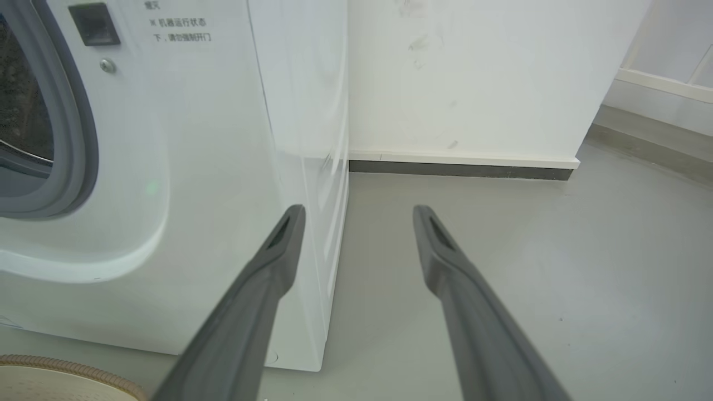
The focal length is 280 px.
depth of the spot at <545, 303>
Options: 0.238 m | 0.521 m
0.521 m
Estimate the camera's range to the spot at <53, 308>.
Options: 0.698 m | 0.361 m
0.361 m
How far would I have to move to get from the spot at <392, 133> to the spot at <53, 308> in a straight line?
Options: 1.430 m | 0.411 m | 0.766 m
0.766 m
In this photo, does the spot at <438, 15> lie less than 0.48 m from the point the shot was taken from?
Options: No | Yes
No
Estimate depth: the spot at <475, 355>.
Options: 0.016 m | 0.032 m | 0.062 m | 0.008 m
0.062 m
